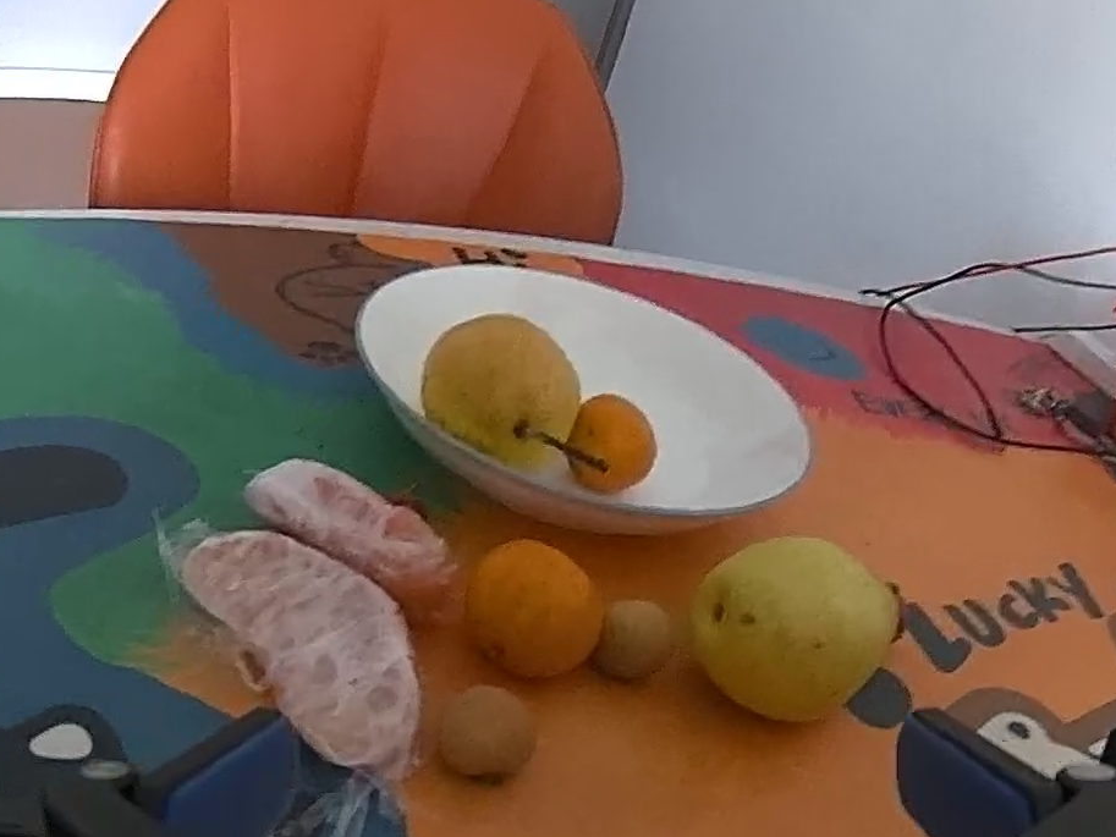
To pick up the orange located at 533,615, how wide is it across? Use millimetres. Digits only.
44
Find the true width of the big yellow fruit located at 791,621. Use millimetres. Digits only.
60
Depth to the white bowl, please. Use millimetres. Digits only.
426
For a two-finger grasp, how wide is the pear located at 499,384? Use millimetres. Digits only.
60
Measure the straight-line distance from the big yellow fruit located at 791,621 to the orange located at 533,615. Use millimetres. Digits only.
77
what's the real distance the pear located at 499,384 to the white bowl located at 730,433
Use millimetres. Digits only.
146
which is deeper the pear located at 499,384 or the orange located at 533,615
pear
